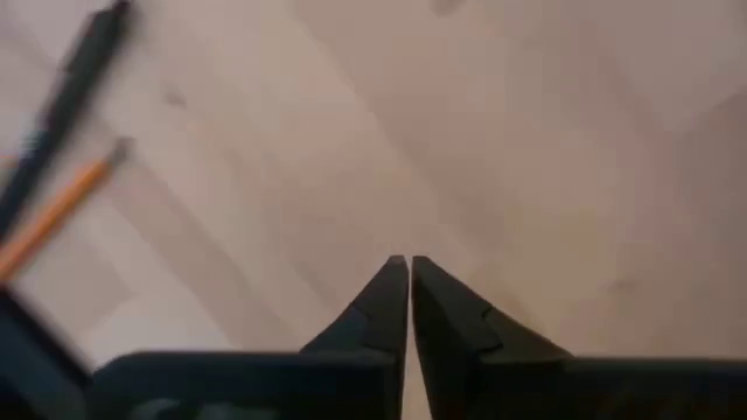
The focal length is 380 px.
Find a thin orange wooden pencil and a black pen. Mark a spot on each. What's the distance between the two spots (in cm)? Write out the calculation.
Thin orange wooden pencil: pixel (27, 240), depth ~ 17.4 cm
Black pen: pixel (99, 41), depth ~ 15.9 cm
Difference in the image plane ~ 9.7 cm
Depth difference = 17.4 - 15.9 = 1.5 cm
Distance = sqrt(difference in the image plane**2 + depth difference**2) = sqrt(9.7**2 + 1.5**2) = 9.8 cm
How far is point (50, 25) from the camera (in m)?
0.16
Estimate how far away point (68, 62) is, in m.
0.16
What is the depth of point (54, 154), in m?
0.17
